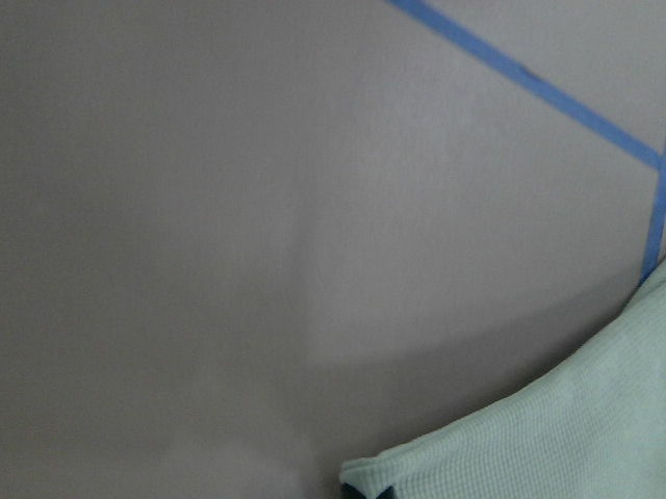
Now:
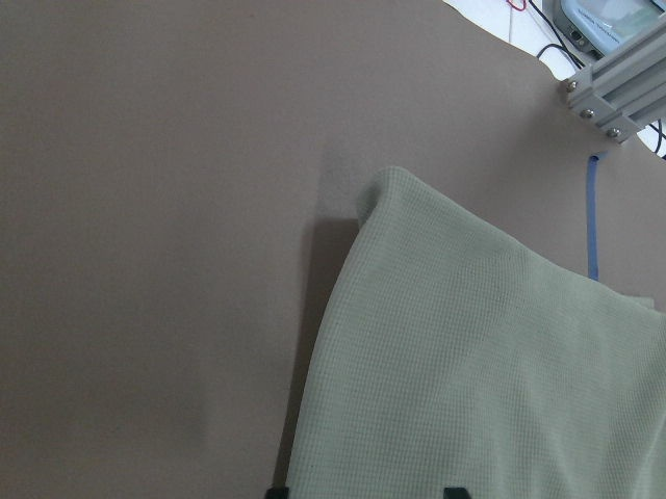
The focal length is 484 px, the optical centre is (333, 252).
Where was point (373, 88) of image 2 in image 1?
out of view
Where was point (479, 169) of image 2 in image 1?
out of view
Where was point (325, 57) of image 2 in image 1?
out of view
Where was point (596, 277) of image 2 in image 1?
out of view
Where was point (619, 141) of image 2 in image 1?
out of view
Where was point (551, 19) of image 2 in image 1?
out of view
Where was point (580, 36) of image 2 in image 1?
out of view
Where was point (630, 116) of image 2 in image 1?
out of view
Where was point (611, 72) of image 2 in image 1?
out of view
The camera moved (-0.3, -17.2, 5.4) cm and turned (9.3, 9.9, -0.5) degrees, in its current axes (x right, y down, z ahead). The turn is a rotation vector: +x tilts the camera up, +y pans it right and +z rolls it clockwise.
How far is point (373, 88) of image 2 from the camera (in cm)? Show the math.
Same point in image 1: out of view, so can't triangulate
Depth ≈ 29.9 cm
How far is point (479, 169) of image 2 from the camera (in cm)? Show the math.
Same point in image 1: out of view, so can't triangulate
Depth ≈ 32.1 cm
